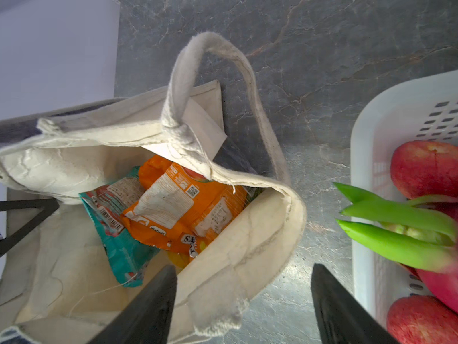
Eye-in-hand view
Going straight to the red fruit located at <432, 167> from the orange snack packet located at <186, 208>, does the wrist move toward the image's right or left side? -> right
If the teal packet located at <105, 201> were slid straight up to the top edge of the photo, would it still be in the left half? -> yes
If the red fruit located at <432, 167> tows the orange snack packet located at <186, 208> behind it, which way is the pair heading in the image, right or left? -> right
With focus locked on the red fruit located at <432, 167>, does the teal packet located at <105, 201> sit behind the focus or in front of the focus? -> behind the focus
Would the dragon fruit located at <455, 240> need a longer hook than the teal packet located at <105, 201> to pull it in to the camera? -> no
